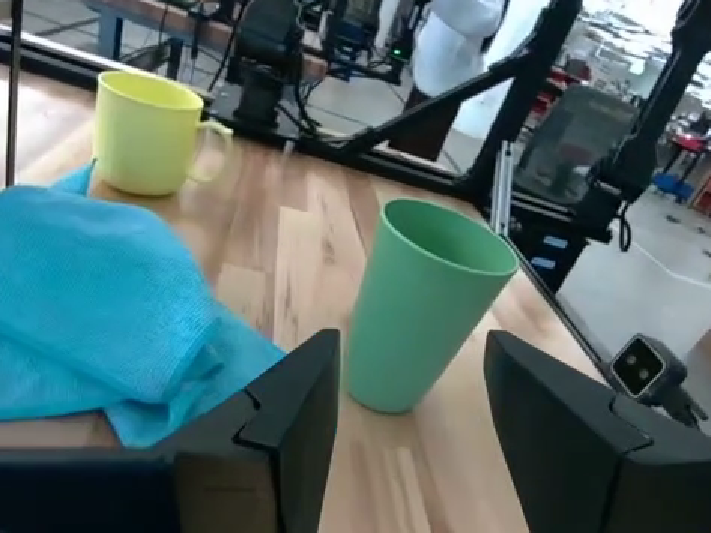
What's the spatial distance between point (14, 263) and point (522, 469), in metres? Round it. 0.29m
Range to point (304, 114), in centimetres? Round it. 73cm
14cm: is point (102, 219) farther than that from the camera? Yes
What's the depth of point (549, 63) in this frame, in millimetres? 695mm
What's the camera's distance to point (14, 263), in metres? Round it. 0.27m
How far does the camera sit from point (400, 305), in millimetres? 266mm
